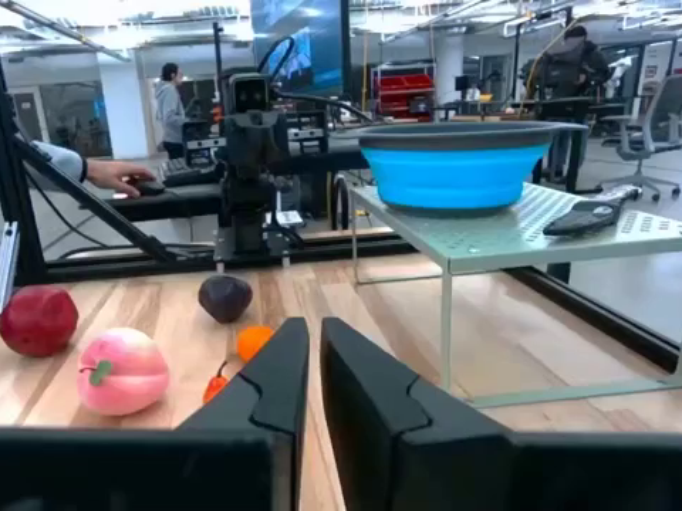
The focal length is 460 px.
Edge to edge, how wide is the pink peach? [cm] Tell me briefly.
Around 7.5 cm, I'd say.
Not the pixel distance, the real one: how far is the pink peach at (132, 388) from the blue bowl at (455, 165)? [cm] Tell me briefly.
33.4 cm or so.
